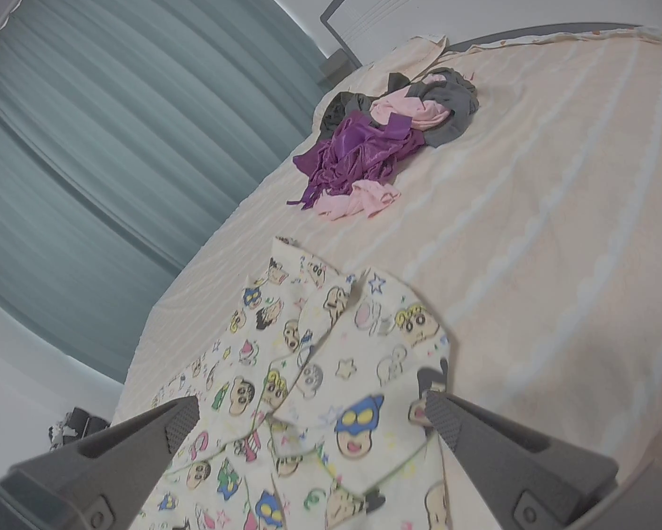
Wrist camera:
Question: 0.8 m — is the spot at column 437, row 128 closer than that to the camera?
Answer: Yes

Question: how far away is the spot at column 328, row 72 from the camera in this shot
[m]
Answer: The spot at column 328, row 72 lies at roughly 1.335 m from the camera.

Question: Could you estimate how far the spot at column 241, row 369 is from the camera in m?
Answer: The spot at column 241, row 369 sits 0.335 m from the camera.

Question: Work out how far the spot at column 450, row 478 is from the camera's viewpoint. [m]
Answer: The z-distance from the camera to the spot at column 450, row 478 is 0.123 m.

